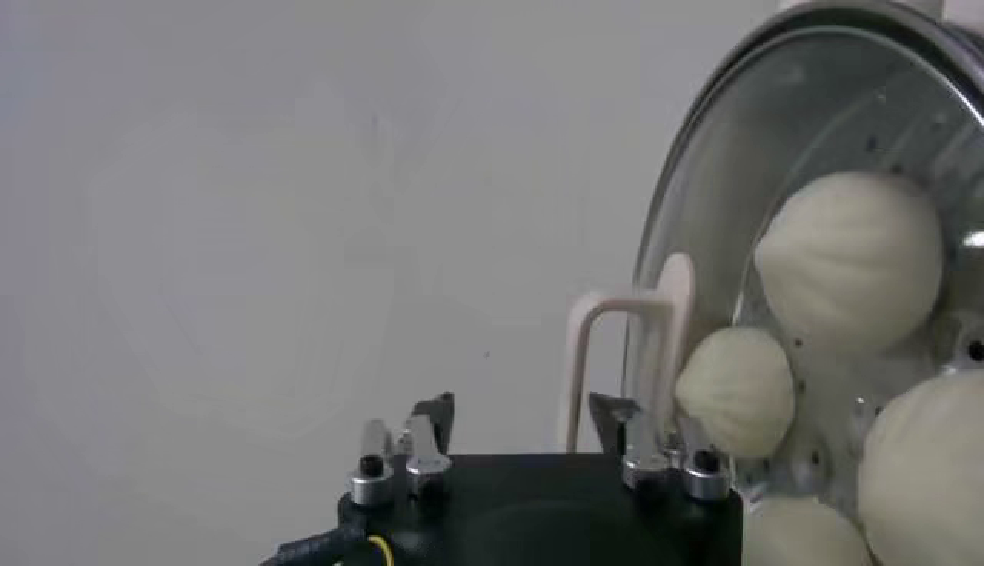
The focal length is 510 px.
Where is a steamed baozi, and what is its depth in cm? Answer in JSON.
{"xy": [849, 262], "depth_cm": 19.1}
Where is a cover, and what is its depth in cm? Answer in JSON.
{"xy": [711, 200], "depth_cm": 30.1}
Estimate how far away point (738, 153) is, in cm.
27.7
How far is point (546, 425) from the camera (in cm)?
53.3
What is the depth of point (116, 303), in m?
0.531
